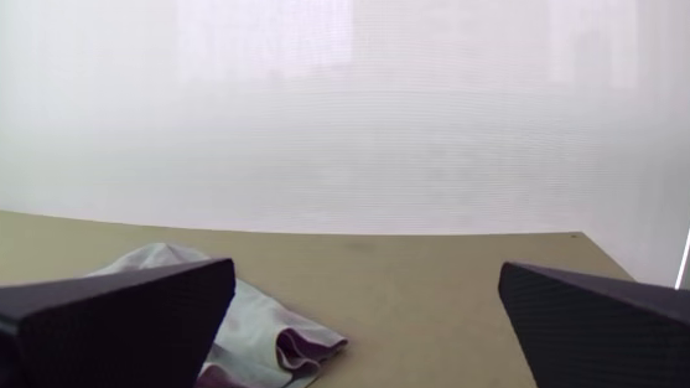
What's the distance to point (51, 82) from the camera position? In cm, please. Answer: 59.6 centimeters
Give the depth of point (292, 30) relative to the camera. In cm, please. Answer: 54.6 centimeters
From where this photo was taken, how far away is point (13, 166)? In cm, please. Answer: 64.3 centimeters
